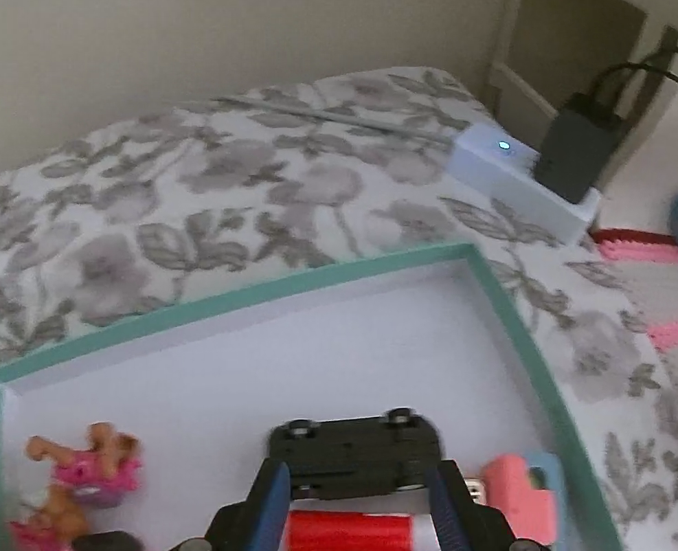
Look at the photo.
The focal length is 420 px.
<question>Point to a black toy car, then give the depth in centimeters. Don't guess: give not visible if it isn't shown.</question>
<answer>(x=355, y=449), 16.4cm</answer>
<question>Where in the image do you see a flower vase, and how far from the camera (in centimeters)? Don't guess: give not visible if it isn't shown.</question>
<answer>not visible</answer>
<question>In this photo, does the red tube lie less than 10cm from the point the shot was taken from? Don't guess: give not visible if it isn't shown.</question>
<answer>no</answer>
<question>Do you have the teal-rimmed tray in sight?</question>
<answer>yes</answer>
